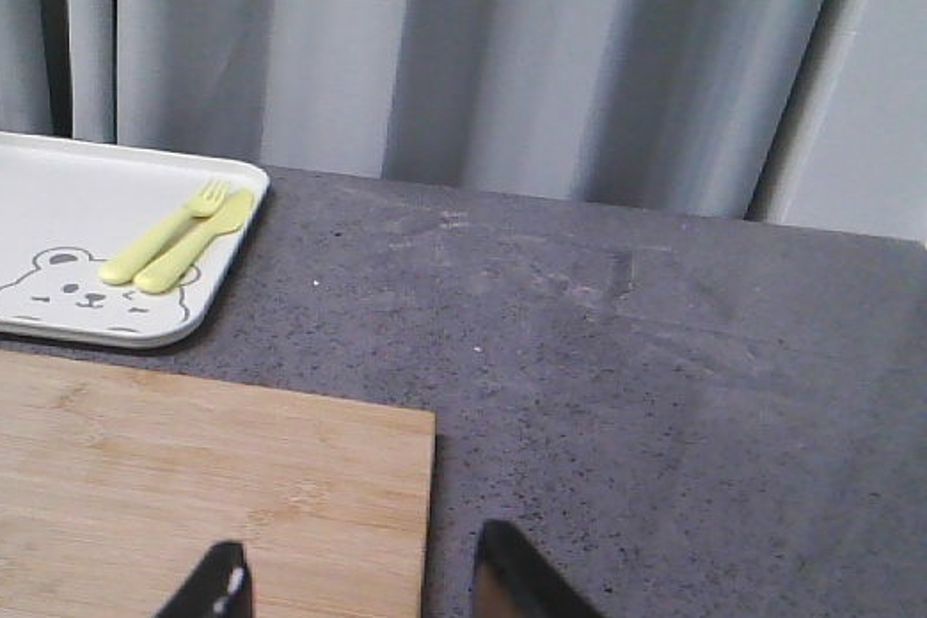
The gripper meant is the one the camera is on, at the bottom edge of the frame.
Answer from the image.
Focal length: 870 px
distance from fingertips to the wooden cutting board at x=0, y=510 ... 28 cm
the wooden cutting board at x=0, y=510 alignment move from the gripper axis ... left: 14 cm, down: 11 cm
